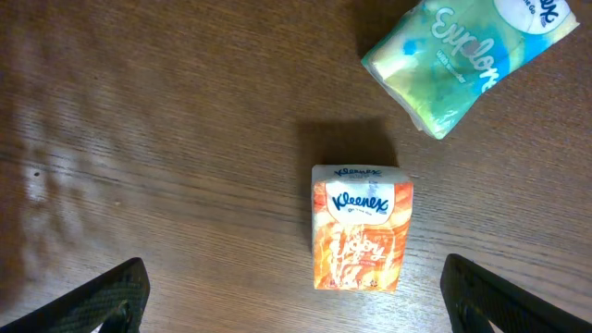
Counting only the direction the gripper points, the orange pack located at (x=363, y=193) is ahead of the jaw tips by 6.2 centimetres.
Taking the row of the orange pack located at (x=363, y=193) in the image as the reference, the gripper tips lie below it.
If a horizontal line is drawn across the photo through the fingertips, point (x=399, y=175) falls above it.
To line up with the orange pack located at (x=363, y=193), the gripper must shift right.
